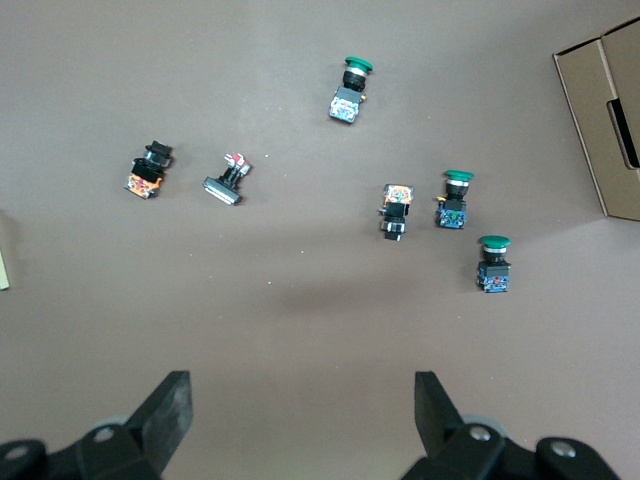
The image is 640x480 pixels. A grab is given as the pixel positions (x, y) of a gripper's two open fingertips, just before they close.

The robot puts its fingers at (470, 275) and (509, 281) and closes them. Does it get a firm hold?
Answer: Yes

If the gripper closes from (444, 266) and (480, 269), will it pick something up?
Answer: No

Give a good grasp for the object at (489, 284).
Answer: [[472, 263], [512, 263]]

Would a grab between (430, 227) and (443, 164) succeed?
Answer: No

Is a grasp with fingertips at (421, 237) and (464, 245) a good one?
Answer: No

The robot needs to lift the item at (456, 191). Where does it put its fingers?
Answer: [[432, 195], [469, 201]]

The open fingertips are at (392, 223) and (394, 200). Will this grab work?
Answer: No

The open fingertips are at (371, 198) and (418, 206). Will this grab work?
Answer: Yes

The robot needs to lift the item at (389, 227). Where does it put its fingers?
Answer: [[375, 210], [413, 214]]

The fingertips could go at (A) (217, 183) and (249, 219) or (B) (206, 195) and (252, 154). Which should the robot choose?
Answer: B

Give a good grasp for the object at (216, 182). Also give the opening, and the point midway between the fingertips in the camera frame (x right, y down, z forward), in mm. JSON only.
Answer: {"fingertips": [[217, 168], [251, 193]], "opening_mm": 57, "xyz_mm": [-122, -84, 537]}

